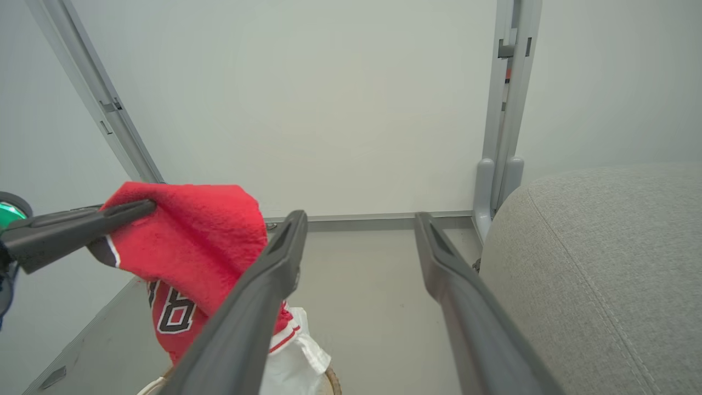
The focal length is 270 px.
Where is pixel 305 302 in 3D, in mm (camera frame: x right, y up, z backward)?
(-112, -251, -638)

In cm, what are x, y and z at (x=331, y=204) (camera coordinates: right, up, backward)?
(-5.9, -2.0, -77.7)

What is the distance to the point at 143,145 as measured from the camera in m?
0.743

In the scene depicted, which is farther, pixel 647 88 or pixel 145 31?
pixel 145 31

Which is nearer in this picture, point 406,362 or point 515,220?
point 515,220

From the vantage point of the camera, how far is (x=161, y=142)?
0.737 meters

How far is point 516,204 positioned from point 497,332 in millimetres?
377

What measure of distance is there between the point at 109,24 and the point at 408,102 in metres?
0.709

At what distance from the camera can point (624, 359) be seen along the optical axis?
0.186m

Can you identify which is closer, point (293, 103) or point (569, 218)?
point (569, 218)

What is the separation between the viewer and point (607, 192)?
30.3 cm

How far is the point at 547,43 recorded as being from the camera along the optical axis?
49.8cm

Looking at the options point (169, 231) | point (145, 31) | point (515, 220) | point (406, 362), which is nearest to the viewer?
point (169, 231)

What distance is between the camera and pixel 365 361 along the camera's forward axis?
1.663 ft

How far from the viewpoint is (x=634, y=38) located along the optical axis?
0.465m

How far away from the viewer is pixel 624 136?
0.560 metres

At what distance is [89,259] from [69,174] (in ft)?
0.637

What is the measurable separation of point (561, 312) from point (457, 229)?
0.539m

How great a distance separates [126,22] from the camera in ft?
1.874

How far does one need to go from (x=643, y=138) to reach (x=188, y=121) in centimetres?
107.5

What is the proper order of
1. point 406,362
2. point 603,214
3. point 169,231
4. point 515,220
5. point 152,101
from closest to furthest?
point 169,231 → point 603,214 → point 515,220 → point 406,362 → point 152,101

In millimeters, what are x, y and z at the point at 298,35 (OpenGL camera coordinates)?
(-113, 338, -552)

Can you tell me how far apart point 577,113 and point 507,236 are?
0.400 m
